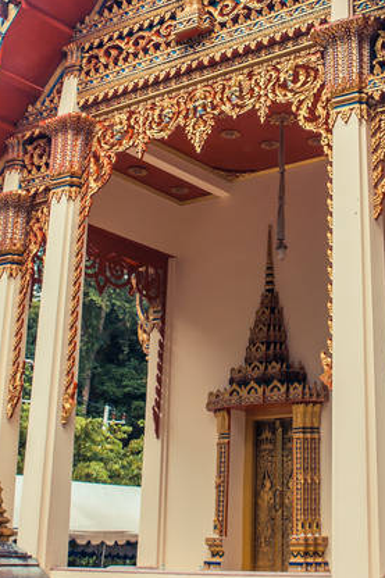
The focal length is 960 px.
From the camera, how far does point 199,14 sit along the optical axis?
751 cm

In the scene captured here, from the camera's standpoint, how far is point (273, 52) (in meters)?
7.12

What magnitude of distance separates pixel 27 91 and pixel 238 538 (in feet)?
15.6

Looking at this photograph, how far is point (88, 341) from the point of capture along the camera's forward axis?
29.0 m

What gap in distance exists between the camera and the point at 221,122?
29.5 ft

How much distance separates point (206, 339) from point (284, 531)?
7.13 ft

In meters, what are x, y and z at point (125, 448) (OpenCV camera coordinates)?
(-1.49, 3.59, 22.79)

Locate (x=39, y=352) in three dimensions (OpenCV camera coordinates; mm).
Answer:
(-1220, 492, 8016)

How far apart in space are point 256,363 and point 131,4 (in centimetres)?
374

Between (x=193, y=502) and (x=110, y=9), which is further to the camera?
(x=193, y=502)

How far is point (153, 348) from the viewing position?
1098 centimetres

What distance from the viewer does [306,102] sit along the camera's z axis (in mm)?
6807

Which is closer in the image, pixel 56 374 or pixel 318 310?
pixel 56 374

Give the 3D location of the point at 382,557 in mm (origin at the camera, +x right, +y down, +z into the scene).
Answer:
(1131, 1579, 5791)

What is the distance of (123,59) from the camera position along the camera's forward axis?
8.22m

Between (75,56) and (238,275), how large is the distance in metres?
3.08

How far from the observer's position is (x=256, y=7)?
23.9 feet

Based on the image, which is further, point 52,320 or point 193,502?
point 193,502

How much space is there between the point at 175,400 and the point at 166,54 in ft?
13.7

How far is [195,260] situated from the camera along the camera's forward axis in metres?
10.9

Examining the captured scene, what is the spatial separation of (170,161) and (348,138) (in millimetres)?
3605
